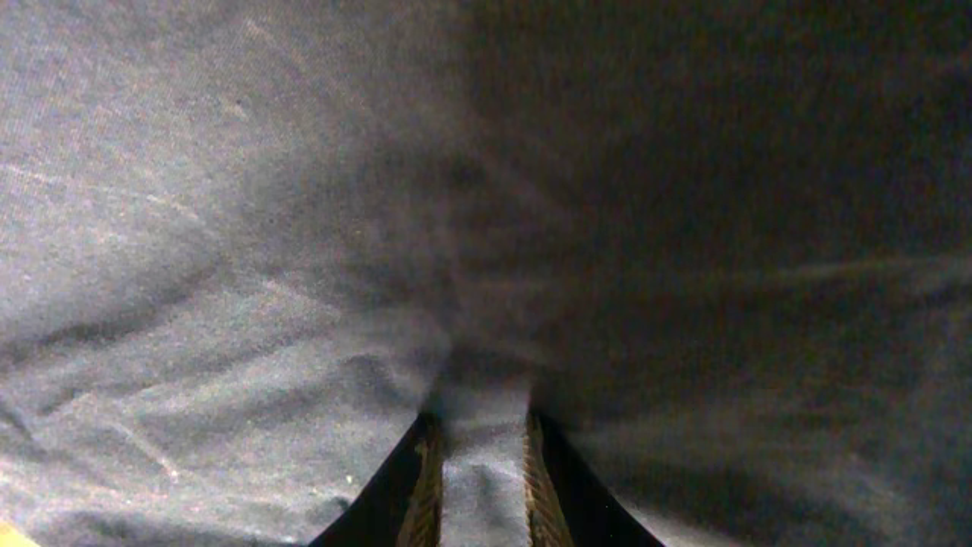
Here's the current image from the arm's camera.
which direction should the robot hand go, and how much, to face the navy-blue denim-like cloth located at (x=304, y=228) straight on
1.2 inches left, 1.7 inches up
How far is the navy-blue denim-like cloth located at (x=304, y=228) beyond where the jaws currently end, along the gripper axis?
0.4 inches
